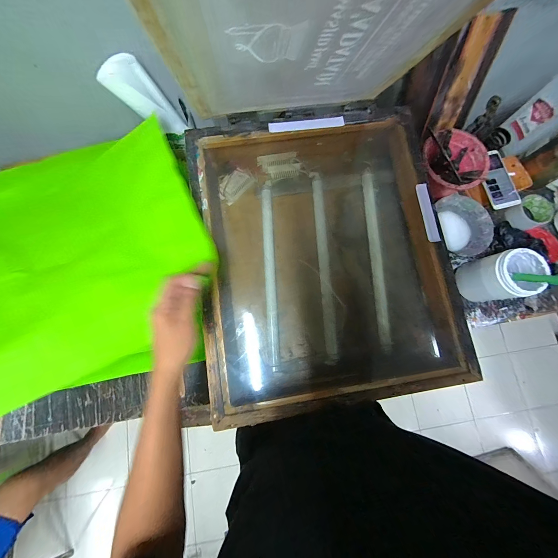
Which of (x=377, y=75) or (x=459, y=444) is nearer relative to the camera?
(x=377, y=75)

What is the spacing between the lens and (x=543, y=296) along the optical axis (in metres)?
0.621

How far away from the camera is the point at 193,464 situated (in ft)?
4.076

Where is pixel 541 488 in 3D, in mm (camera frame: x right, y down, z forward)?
(1155, 919, 1064)

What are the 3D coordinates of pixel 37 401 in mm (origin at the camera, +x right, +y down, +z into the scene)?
(-546, 278, 548)

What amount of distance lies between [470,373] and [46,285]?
0.809 meters

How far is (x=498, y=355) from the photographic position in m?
1.354

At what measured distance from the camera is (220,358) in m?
0.447

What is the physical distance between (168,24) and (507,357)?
1.864m

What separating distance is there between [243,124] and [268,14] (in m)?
0.316

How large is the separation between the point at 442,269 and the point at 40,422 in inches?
36.99

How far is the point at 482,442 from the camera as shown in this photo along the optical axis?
1.220 meters

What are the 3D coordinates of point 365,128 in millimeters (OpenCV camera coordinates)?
(203, -354, 571)

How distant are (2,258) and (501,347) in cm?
200.1

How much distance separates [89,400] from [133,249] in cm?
37.6

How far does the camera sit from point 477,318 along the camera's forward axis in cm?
61.2

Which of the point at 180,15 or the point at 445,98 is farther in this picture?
the point at 445,98

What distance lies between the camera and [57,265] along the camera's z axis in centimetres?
47.0

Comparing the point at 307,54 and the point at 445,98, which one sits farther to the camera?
the point at 445,98

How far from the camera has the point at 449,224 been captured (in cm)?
63.9

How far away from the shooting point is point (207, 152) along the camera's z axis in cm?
57.4

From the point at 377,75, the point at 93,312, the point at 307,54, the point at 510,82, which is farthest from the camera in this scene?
the point at 510,82

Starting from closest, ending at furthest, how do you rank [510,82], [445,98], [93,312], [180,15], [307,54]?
[180,15]
[307,54]
[93,312]
[445,98]
[510,82]
